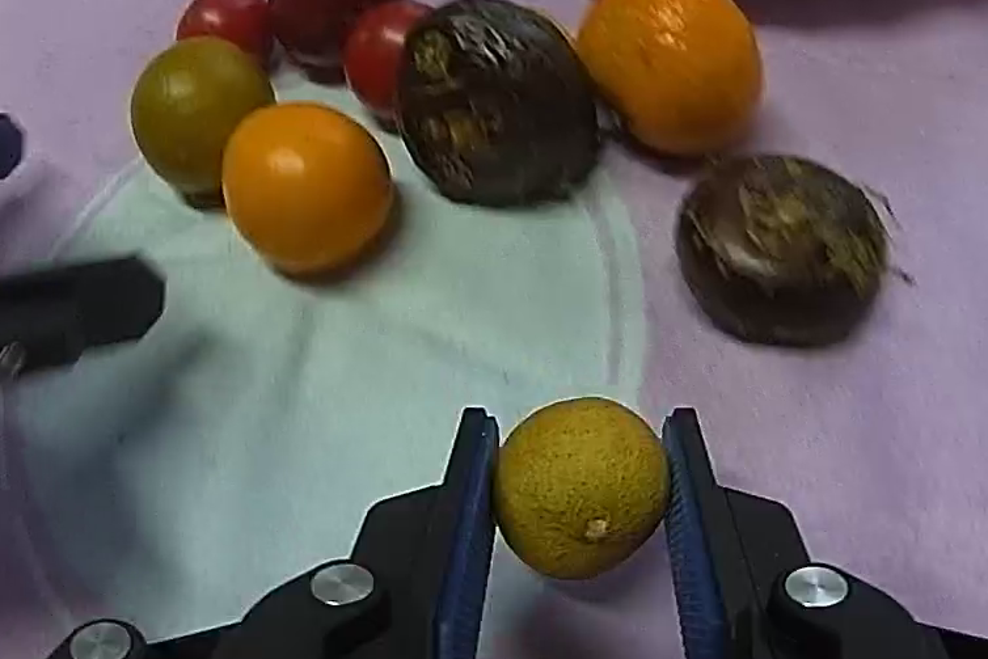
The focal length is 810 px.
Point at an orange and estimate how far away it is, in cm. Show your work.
Location: (667, 43)
Endpoints: (613, 105), (740, 10)
Size in the image = √((740 - 613)² + (105 - 10)²) = 159 px
Physical size ≈ 3.4 cm
Distance = focal length · physical size / size in the image = 810 · 3.4 / 159 = 17.3 cm
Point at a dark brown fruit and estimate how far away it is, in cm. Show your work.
Location: (784, 250)
Endpoints: (676, 250), (887, 250)
Size in the image = 887 - 676 = 211 px
Physical size ≈ 4.1 cm
Distance = focal length · physical size / size in the image = 810 · 4.1 / 211 = 15.7 cm
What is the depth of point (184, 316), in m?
0.169
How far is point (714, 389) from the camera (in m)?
0.152
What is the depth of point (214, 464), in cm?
14.6
